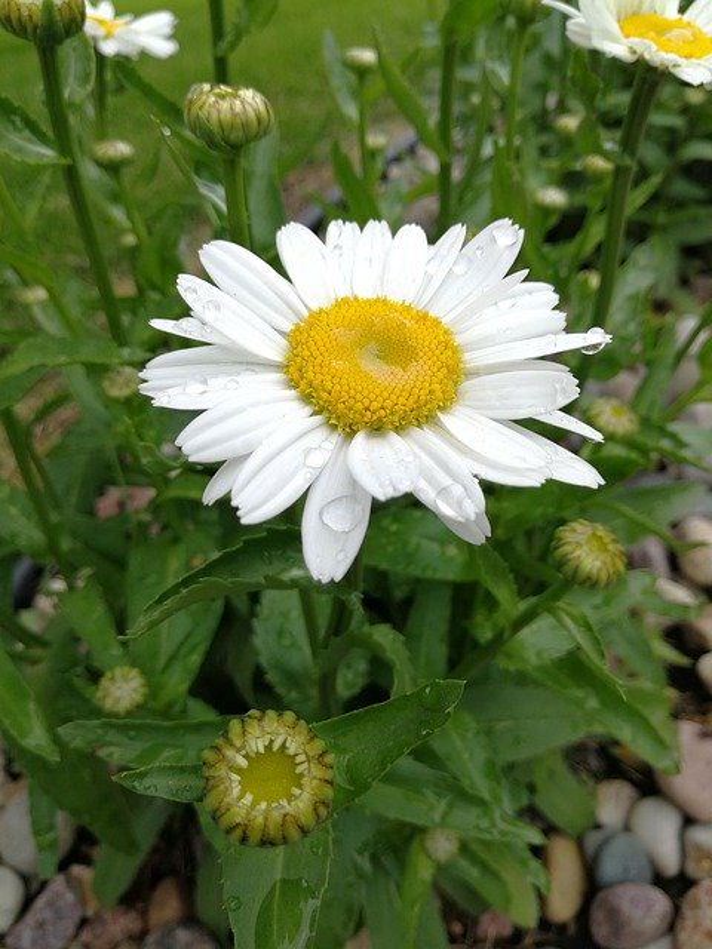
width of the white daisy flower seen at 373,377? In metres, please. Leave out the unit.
0.077
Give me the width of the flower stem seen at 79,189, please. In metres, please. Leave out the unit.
0.004
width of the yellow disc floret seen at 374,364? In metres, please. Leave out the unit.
0.029
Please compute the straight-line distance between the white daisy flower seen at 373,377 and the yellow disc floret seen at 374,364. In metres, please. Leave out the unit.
0.003
